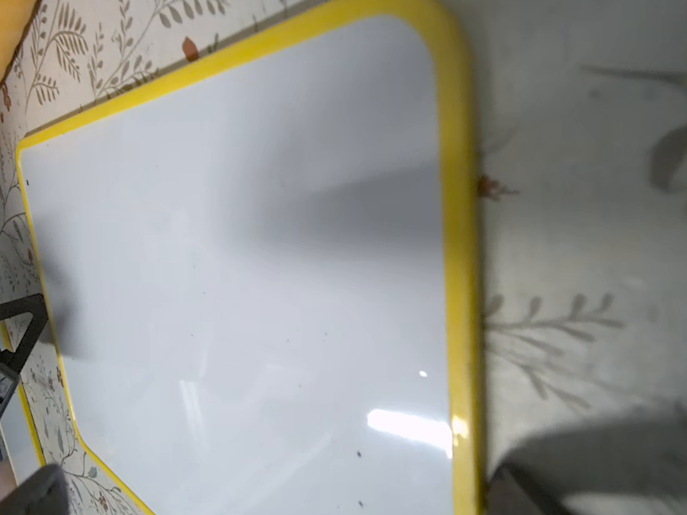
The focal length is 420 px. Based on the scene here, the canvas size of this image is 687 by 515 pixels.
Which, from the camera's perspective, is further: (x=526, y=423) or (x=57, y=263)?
(x=57, y=263)

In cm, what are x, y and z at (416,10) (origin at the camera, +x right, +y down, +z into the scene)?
(1.4, -4.7, 8.9)

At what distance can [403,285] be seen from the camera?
10.6cm

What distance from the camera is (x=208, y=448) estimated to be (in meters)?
0.182

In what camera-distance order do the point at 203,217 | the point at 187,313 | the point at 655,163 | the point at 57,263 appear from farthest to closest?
the point at 57,263 > the point at 187,313 > the point at 203,217 > the point at 655,163

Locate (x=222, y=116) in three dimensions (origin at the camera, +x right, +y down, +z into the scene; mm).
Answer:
(-39, -42, 131)

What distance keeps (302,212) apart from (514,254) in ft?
0.183

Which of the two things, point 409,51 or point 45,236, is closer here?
point 409,51

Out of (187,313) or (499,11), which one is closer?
(499,11)

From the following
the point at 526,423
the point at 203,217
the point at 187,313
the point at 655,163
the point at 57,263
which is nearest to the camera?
the point at 655,163

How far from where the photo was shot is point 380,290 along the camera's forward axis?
0.110m

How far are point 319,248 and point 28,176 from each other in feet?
0.834

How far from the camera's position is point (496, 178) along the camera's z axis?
88 mm

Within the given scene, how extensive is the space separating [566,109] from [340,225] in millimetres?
54

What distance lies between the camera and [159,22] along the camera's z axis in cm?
14.1

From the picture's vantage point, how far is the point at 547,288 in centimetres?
8.7

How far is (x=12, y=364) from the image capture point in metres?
0.250

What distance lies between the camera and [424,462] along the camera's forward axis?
4.44 inches

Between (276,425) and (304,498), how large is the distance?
2.5 centimetres

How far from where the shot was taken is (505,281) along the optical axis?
0.300 feet

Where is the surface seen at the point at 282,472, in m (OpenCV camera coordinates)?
(-0.023, 0.072, 0.152)

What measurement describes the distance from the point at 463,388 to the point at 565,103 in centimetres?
5.8

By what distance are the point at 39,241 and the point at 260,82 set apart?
0.248 m
